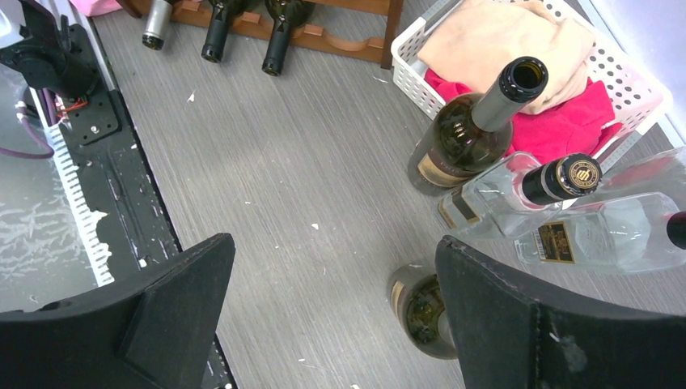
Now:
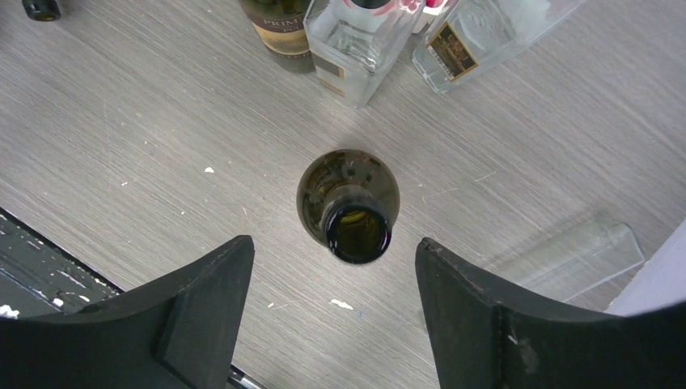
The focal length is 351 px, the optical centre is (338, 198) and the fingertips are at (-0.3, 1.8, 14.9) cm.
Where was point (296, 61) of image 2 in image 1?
[429, 186]
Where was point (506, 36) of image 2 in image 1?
[609, 257]
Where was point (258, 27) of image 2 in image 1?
[430, 160]
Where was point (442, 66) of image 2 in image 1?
[538, 246]
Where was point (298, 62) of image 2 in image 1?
[428, 187]
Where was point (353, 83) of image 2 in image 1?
[474, 229]
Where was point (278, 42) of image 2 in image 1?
[433, 174]
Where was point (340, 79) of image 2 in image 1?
[466, 220]
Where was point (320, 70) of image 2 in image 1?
[452, 205]
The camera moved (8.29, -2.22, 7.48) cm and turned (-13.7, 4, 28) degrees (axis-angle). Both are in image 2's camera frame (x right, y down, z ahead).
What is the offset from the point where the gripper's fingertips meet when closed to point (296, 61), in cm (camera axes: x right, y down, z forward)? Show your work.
Match in image 1: (429, 186)
Lens distortion: small
Corrected for the turn = (429, 186) rotated by (13.7, -4, -28) degrees = (371, 66)
Parallax in x = 371 − 296 = 75 px
Pixels from centre = 371 − 338 = 33 px
Depth = (focal length × move right − pixels from centre × move ahead) / parallax = (351 × 8.29 − 33 × 7.48) / 75 = (2909.79 − 246.84) / 75 = 2662.95 / 75 = 35.5 cm
Right of the camera ≈ -4.3 cm
Down from the camera ≈ -14.0 cm
Offset = (right, down, depth) − fingertips = (-4.3, -14.0, 35.5) − (-0.3, 1.8, 14.9) = (-4.0, -15.8, 20.6) cm
Would closing now pinch that exact spot? no
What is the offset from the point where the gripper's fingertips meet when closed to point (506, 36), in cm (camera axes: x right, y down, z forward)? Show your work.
Match in image 1: (609, 257)
Lens distortion: small
Corrected for the turn = (609, 257) rotated by (13.7, -4, -28) degrees = (557, 49)
Parallax in x = 557 − 506 = 51 px
Pixels from centre = 557 − 338 = 219 px
Depth = (focal length × move right − pixels from centre × move ahead) / parallax = (351 × 8.29 − 219 × 7.48) / 51 = (2909.79 − 1638.12) / 51 = 1271.67 / 51 = 24.9 cm
Right of the camera = (x − centre x) × depth / focal length = (506 − 338) × 24.9 / 351 = 11.9 cm
Down from the camera = (y − centre y) × depth / focal length = (36 − 198) × 24.9 / 351 = -11.5 cm
Offset = (right, down, depth) − fingertips = (11.9, -11.5, 24.9) − (-0.3, 1.8, 14.9) = (12.2, -13.3, 10.0) cm
Would closing now pinch that exact spot? no
